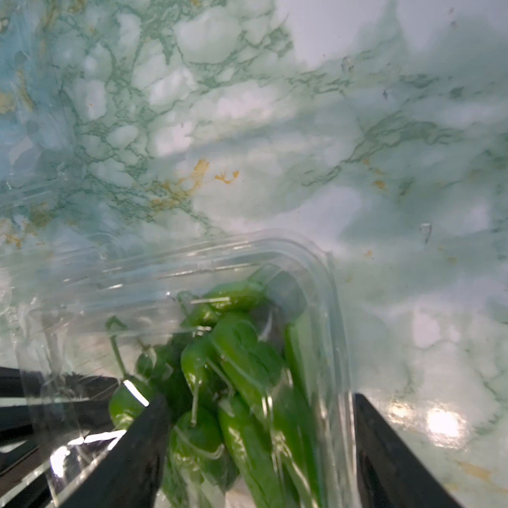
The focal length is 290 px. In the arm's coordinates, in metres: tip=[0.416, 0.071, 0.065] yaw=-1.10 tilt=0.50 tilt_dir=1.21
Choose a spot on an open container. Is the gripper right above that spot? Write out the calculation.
Open container: pixel (332, 307)
Spot straight below the gripper: (258, 396)
Error right in the image ≈ 0.021 m
Error up in the image ≈ 0.021 m
Image right, in the arm's axes = (cos(yaw), sin(yaw)) = (cos(-1.10), sin(-1.10)) = (0.454, -0.891)
Image up, in the arm's axes = (-sin(yaw), cos(yaw)) = (0.891, 0.454)
Move = error right · image right + error up · image up = 0.021 · (0.454, -0.891) + 0.021 · (0.891, 0.454) = (0.028, -0.009) m
New position = tip + move = (0.416, 0.071) + (0.028, -0.009) = (0.444, 0.062) m
Length of the move = √(0.028² + (-0.009)²) = 0.029 m
Lined up (within 0.02 m)? 0.029 ≥ 0.02, so no
